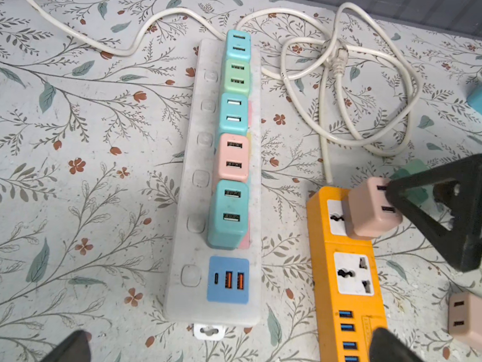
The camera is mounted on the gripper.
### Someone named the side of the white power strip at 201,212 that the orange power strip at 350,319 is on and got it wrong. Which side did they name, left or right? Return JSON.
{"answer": "left"}

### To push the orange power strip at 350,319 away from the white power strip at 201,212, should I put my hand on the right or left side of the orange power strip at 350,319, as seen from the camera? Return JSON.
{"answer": "left"}

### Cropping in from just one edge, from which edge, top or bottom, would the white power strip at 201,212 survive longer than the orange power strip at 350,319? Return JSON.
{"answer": "bottom"}

